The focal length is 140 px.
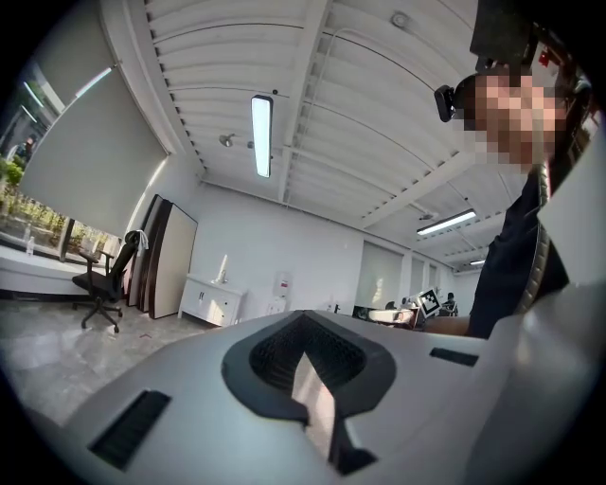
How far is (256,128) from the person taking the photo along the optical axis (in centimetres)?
125.1

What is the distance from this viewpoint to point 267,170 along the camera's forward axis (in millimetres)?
1911

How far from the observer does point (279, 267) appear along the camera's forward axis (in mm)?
2896

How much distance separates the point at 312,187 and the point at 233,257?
2118 millimetres

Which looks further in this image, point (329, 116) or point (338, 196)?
point (338, 196)

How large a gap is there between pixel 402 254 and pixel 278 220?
364.4 centimetres

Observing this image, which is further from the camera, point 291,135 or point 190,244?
point 190,244

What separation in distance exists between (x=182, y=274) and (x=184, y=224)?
37.11 inches

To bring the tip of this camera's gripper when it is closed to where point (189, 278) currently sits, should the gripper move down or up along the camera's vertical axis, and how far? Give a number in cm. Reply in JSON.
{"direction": "down", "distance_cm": 55.4}

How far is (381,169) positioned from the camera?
5.914ft

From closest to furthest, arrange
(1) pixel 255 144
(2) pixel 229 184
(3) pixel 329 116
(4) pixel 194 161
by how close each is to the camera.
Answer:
(3) pixel 329 116 < (1) pixel 255 144 < (4) pixel 194 161 < (2) pixel 229 184

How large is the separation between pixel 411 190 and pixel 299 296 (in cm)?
279.3

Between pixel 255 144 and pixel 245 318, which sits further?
pixel 245 318

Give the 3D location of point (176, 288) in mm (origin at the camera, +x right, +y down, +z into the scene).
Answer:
(-2322, 836, 2026)

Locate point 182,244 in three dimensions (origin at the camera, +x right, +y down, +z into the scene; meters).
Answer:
(-2.294, 0.043, 2.215)

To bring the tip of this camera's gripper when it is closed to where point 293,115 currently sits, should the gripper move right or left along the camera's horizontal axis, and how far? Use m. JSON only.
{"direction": "left", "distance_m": 0.126}

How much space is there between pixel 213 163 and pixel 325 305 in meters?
3.84

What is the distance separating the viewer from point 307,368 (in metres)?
1.70

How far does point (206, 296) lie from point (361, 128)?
10.780 ft

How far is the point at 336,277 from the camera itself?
309.8 centimetres

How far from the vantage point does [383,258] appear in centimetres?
362.7

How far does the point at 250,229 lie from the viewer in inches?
116.24

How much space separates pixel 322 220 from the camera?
11.007 feet

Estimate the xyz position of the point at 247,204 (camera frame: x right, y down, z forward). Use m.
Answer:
(-1.288, -0.876, 3.069)

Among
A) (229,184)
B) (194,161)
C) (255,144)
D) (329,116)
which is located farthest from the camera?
(229,184)

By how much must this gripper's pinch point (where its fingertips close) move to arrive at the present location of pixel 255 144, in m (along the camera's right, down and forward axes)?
(-0.601, -1.241, 1.371)

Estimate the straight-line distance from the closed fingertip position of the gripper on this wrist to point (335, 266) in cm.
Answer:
315.7
